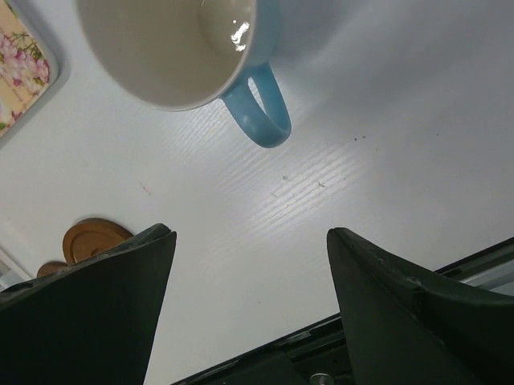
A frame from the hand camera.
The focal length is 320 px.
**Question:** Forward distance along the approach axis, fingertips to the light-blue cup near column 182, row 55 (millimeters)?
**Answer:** The light-blue cup near column 182, row 55 is 109 millimeters ahead.

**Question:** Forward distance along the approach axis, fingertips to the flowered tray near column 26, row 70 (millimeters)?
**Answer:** The flowered tray near column 26, row 70 is 173 millimeters ahead.

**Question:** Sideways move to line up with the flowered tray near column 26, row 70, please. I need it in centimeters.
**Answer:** Something like 19.8 centimeters left.

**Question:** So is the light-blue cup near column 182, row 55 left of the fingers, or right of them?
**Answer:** Looks like left.

